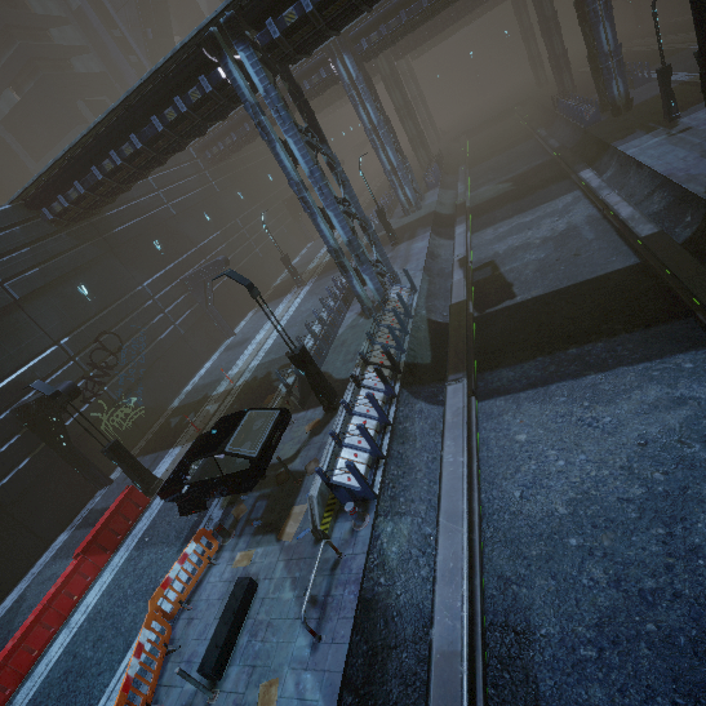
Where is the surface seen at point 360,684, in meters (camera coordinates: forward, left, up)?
(7.28, -0.13, -5.63)

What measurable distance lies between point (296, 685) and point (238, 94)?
16908 millimetres

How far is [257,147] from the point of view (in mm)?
39351

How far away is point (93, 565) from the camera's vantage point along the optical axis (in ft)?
43.3

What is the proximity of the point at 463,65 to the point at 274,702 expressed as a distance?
88.2 metres

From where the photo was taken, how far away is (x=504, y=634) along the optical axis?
7472 millimetres

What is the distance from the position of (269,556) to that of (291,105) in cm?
2851

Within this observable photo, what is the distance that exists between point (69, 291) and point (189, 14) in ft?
205

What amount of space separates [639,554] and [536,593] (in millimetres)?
1902

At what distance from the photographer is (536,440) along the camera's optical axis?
1033cm

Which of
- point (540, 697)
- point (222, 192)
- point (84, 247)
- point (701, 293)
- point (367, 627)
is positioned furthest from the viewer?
point (222, 192)

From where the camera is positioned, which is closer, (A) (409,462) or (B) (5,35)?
(A) (409,462)

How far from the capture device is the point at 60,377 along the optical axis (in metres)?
18.3

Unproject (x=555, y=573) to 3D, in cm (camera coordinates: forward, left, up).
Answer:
(781, -374, -405)

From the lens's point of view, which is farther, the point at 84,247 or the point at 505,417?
the point at 84,247

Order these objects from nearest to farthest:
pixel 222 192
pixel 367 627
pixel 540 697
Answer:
pixel 540 697 → pixel 367 627 → pixel 222 192

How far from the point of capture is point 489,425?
37.7 feet

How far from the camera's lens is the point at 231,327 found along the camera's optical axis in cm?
2911

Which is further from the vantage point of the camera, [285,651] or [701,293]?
[701,293]

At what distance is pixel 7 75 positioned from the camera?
39.1 metres

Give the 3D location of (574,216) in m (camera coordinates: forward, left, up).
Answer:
(19.15, -10.41, 6.45)

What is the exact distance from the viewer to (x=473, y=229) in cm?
2462

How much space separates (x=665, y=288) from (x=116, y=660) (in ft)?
57.9
